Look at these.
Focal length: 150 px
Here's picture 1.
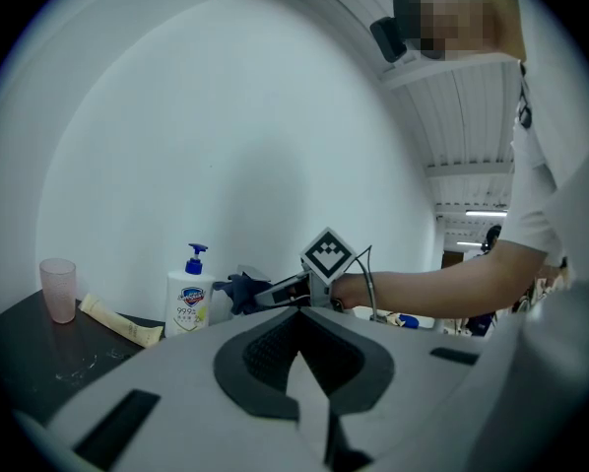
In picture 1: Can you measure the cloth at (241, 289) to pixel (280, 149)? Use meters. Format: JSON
{"value_m": 0.390}
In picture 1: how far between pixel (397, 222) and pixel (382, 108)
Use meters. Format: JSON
{"value_m": 0.926}
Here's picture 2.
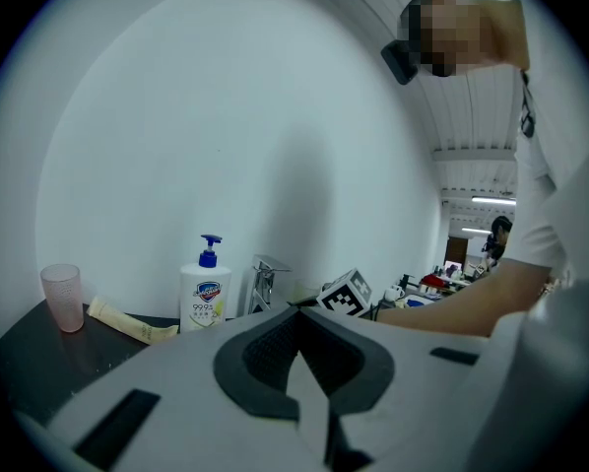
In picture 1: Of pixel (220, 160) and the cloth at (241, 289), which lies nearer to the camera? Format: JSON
{"value": "cloth at (241, 289)"}
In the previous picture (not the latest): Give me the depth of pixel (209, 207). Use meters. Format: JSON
{"value_m": 0.316}
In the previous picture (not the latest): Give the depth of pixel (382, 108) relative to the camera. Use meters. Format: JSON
{"value_m": 0.852}
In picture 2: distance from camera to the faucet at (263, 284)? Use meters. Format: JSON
{"value_m": 0.291}
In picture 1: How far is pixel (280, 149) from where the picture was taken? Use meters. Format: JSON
{"value_m": 0.403}
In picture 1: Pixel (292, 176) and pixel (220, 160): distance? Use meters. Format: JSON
{"value_m": 0.210}
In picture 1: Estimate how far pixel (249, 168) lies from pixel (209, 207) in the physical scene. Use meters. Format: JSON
{"value_m": 0.145}
